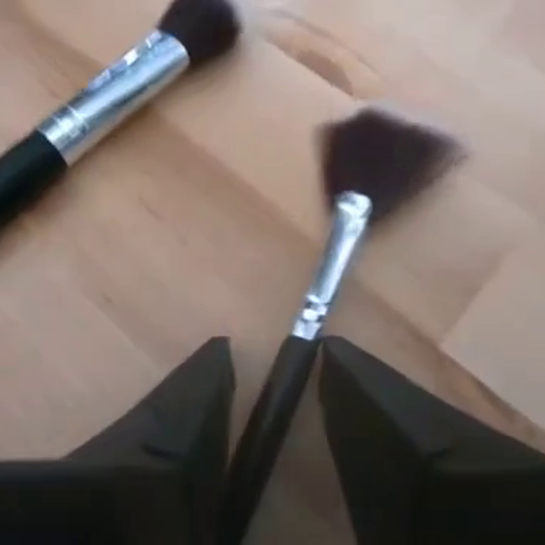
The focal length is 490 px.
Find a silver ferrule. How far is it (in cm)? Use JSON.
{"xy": [150, 67], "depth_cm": 10.4}
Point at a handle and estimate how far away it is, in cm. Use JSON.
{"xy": [21, 173], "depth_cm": 9.6}
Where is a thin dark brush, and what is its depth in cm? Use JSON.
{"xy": [385, 153], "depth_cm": 10.3}
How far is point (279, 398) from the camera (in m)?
0.08
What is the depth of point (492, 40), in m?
0.12
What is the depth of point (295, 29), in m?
0.12
